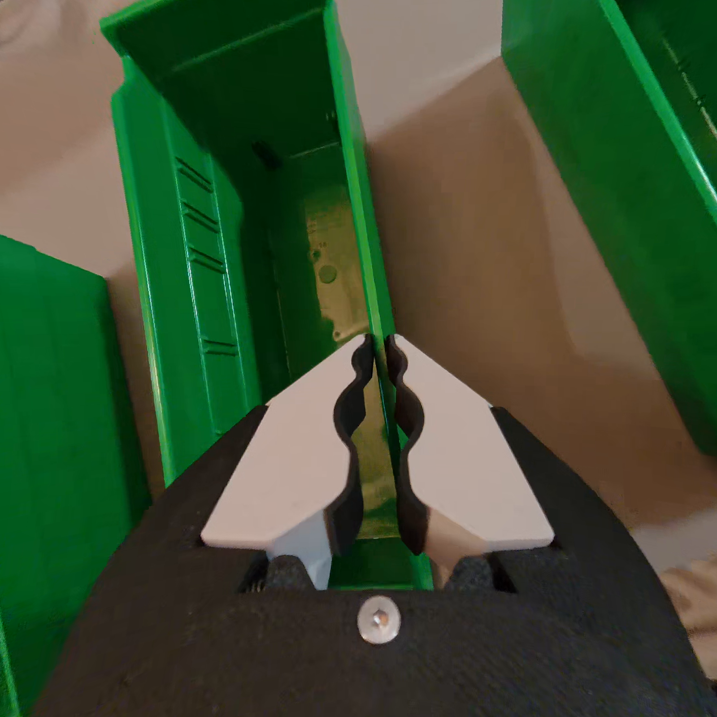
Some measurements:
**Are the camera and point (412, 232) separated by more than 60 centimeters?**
No.

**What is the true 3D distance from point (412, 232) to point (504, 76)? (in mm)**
~109 millimeters

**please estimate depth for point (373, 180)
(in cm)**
I'd estimate 24.6 centimeters.

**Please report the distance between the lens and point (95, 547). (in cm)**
Roughly 21.9 centimeters from the viewpoint.

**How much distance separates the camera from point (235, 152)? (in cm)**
Its depth is about 23.8 centimeters.

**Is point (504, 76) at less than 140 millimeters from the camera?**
No.

